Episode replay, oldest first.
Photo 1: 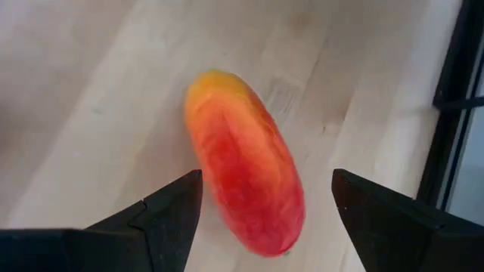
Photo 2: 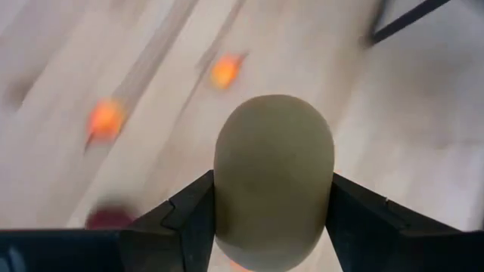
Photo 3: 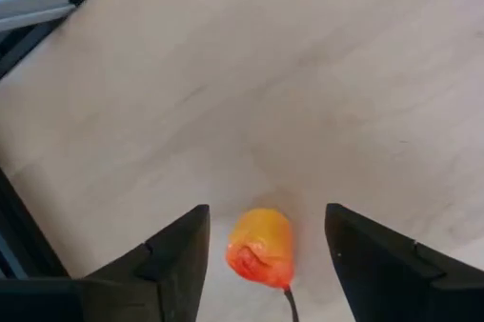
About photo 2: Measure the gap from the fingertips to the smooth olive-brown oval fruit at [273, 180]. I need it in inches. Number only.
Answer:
1.0
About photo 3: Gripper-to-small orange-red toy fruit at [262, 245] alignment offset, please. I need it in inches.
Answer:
left by 0.0, then down by 0.7
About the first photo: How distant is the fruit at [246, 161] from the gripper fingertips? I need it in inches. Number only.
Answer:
0.8
